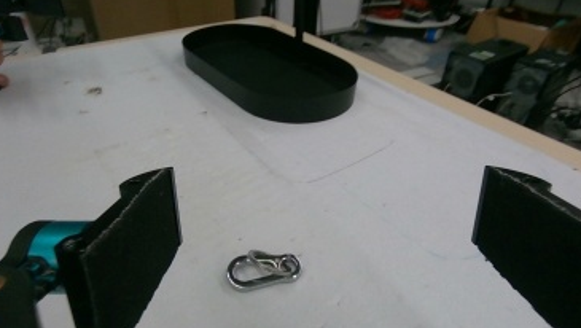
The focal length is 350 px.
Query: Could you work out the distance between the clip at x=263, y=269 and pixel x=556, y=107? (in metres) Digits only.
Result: 2.087
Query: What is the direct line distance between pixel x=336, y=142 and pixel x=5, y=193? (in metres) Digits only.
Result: 0.294
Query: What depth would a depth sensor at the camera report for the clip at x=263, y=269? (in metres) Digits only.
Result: 0.228
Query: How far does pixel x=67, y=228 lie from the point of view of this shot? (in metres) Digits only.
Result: 0.072
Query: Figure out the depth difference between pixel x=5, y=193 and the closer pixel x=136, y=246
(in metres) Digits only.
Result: 0.206
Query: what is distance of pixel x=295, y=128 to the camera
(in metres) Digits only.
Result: 0.376
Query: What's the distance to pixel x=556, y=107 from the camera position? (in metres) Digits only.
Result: 1.758
